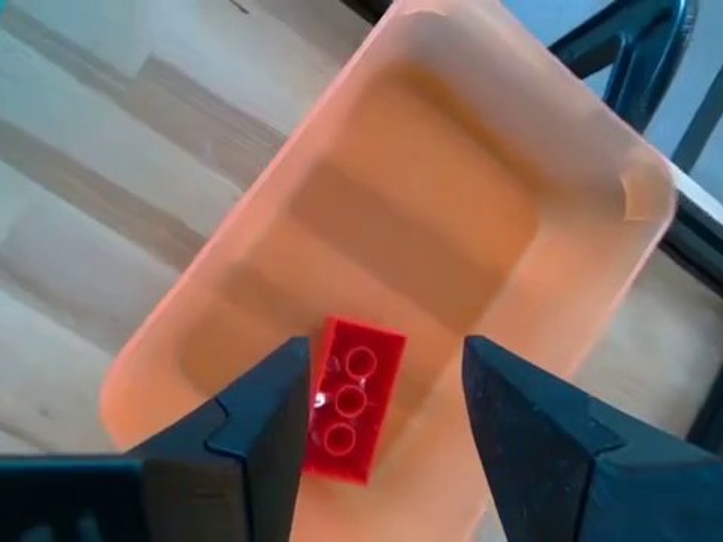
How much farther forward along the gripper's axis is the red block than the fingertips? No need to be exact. ~3in.
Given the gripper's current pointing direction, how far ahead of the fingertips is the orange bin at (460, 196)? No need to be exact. ~5in.
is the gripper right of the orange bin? No.
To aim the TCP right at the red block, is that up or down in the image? Down.
